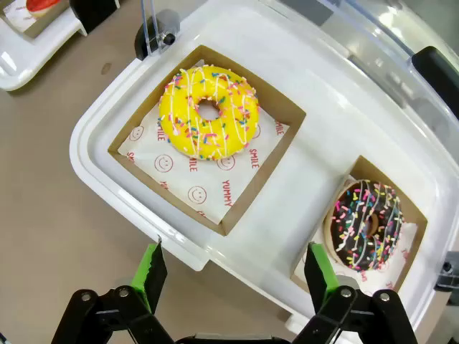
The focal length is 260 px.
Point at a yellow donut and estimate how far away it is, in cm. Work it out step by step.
Pixel: (201, 139)
Edge pixels: (159, 110), (258, 114)
Size in pixels = √((258 − 159)² + (114 − 110)²) = 99 px
True size ≈ 9.0 cm
Depth = focal length × true size ÷ size in pixels = 260 × 9.0 ÷ 99 = 23.6 cm
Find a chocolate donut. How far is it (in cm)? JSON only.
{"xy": [363, 221], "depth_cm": 22.0}
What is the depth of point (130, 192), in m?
0.222
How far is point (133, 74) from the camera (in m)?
0.232
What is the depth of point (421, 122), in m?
0.280
